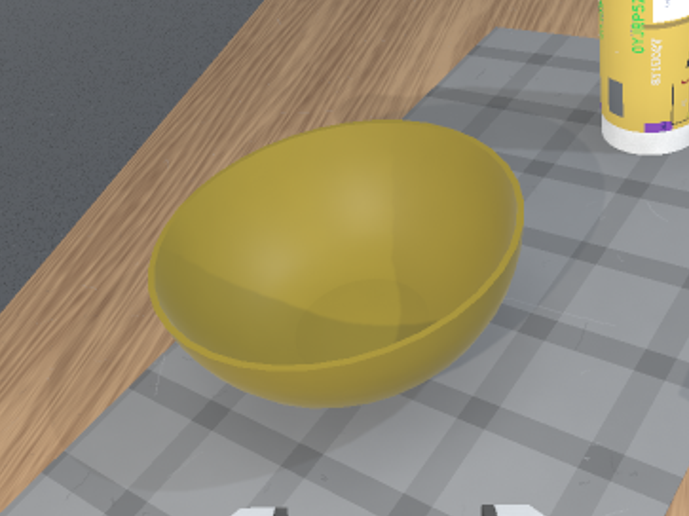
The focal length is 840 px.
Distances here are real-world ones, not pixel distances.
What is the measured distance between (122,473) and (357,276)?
0.500 feet

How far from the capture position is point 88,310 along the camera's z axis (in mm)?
484

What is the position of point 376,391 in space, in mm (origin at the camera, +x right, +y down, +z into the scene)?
(13, 53, 333)

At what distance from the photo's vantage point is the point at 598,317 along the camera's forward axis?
1.288 feet

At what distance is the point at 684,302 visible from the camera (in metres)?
0.39

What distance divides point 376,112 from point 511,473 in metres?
0.30

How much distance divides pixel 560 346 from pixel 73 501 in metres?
0.23

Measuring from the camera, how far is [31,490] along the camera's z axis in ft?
1.28

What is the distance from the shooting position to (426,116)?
1.831ft

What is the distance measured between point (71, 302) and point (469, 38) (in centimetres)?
34.1

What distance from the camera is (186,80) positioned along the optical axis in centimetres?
274.1

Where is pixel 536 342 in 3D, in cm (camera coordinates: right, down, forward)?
(8.9, 3.9, 39.0)

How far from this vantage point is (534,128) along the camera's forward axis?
521 mm

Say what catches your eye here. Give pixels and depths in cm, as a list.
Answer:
- bowl [340, 260]: 45.3 cm
- bottle [655, 29]: 42.6 cm

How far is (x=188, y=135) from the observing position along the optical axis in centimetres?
61.0
